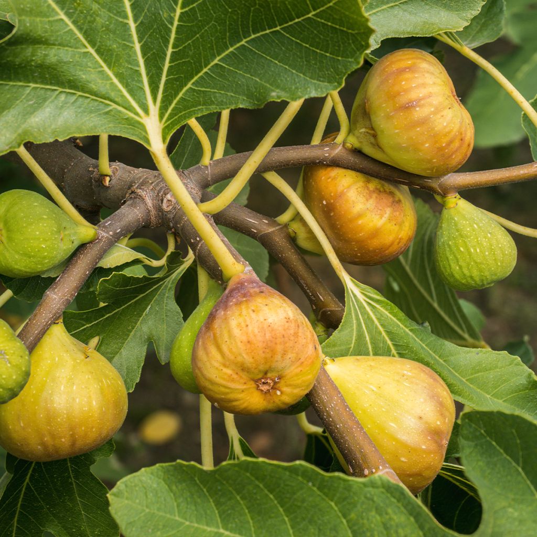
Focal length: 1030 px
From the viewpoint of this photo, the thin green stem seen at (196,215) is 39.1 cm away.
Looking through the camera, the fig seen at (255,350) is about 36.3 cm away.
The distance between the lens and the point at (144,40) is 40.2 cm.
The real-world distance between the fig seen at (255,350) and the thin green stem seen at (196,215) is approximately 6.0 cm.
distance from the point at (144,40) to the point at (345,161) is roughly 11.1 cm
